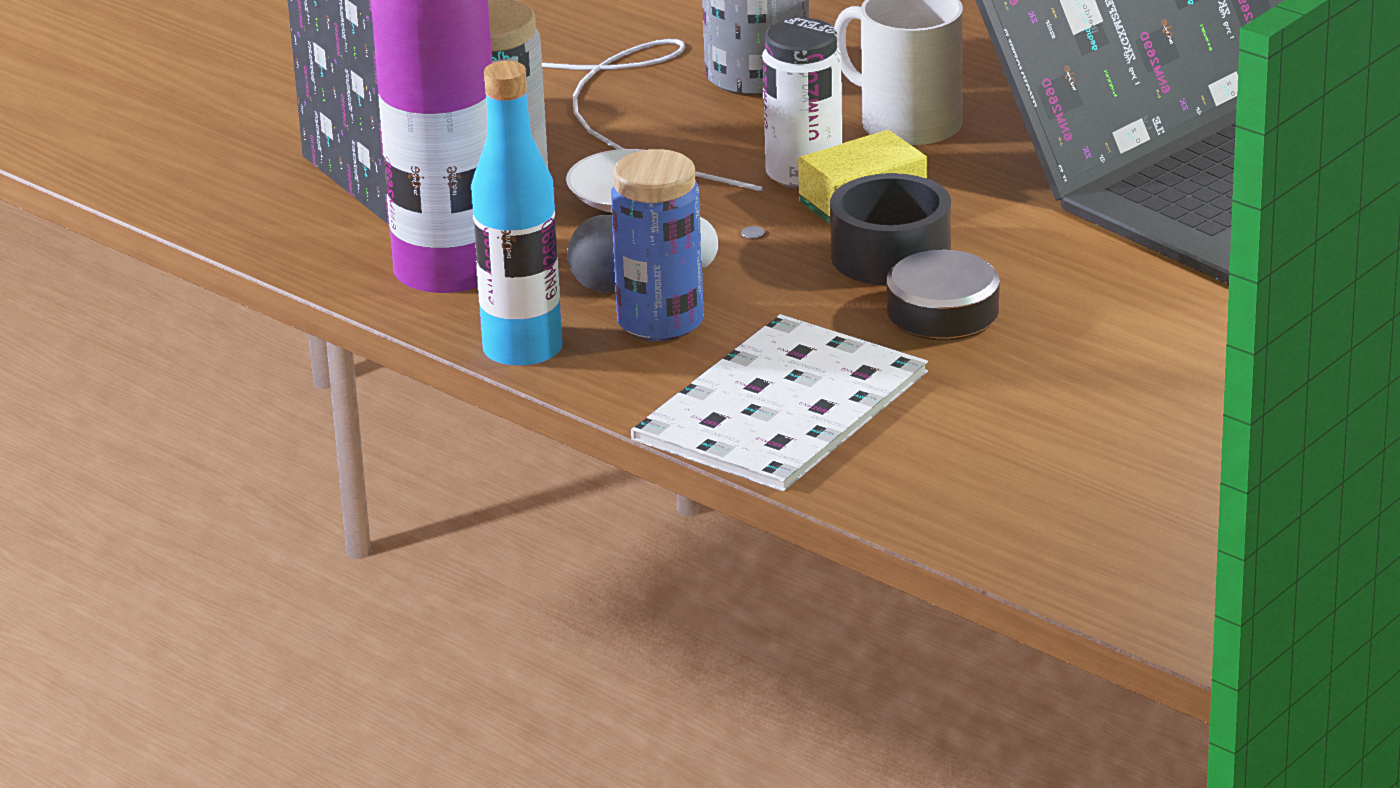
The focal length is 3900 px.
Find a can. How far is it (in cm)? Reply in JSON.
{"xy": [942, 294], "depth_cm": 291.5}
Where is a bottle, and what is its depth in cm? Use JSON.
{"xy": [515, 229], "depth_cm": 285.5}
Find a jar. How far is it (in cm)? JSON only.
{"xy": [657, 245], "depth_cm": 288.9}
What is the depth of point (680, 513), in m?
4.443
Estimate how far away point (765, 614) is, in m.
4.266
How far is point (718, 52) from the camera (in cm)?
326.8
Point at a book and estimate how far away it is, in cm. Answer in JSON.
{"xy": [780, 402], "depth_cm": 283.9}
